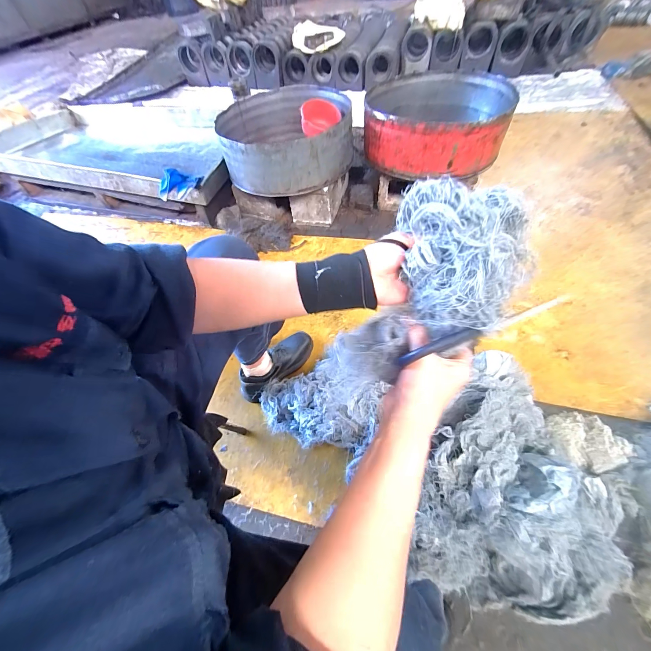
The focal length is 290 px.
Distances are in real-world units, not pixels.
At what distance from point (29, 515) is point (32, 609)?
2.23 inches

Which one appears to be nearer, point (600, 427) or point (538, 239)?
point (600, 427)

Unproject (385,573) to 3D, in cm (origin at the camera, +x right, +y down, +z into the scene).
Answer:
(4.4, 18.2, 21.3)

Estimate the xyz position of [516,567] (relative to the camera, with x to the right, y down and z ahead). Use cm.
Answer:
(32.9, 41.9, 50.0)

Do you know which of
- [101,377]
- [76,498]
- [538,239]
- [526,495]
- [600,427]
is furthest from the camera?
[538,239]

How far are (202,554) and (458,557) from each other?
0.522 metres

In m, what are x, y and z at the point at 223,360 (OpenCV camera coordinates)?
(-0.202, 0.069, 0.575)

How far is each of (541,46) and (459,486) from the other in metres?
2.766

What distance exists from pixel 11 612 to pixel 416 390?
0.927 ft

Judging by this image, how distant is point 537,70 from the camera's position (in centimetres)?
192.6

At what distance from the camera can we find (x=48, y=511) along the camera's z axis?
17.7cm

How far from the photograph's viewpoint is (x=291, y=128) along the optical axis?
1413 millimetres

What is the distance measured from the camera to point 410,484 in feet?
0.815

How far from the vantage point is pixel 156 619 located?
166 mm

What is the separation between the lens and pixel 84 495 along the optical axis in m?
0.200

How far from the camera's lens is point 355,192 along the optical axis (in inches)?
53.36

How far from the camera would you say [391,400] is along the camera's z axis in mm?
300

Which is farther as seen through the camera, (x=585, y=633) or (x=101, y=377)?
(x=585, y=633)

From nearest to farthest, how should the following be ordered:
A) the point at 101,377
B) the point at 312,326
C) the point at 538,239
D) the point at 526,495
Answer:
the point at 101,377 → the point at 526,495 → the point at 312,326 → the point at 538,239

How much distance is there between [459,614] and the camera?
1.884ft

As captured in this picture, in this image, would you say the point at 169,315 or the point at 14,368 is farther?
the point at 169,315

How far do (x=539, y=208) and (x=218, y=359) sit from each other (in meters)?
1.421

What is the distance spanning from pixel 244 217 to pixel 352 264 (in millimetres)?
1206
